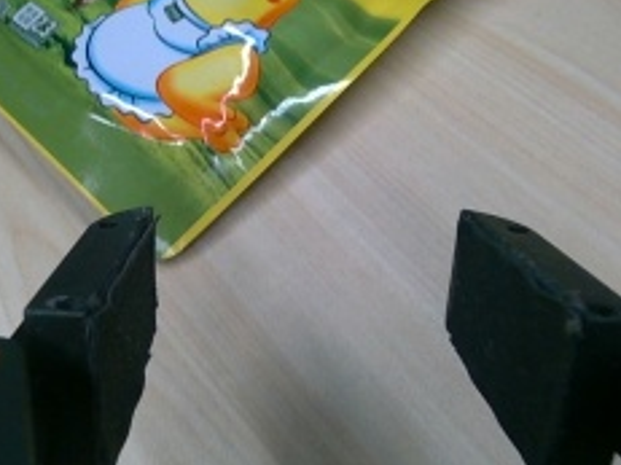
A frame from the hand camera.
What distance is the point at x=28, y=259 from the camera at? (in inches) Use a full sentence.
The distance from the camera to the point at x=28, y=259 is 6.0 in.
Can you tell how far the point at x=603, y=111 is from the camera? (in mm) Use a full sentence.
The camera sees the point at x=603, y=111 at a depth of 174 mm.
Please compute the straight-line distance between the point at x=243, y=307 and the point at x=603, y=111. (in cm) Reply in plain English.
Straight-line distance, the point at x=243, y=307 to the point at x=603, y=111: 11.6 cm.
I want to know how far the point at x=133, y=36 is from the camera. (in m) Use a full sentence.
The estimated depth of the point at x=133, y=36 from the camera is 0.162 m.
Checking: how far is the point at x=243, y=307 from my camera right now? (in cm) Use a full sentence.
The range from the camera to the point at x=243, y=307 is 14.7 cm.
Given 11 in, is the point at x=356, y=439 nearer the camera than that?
Yes.
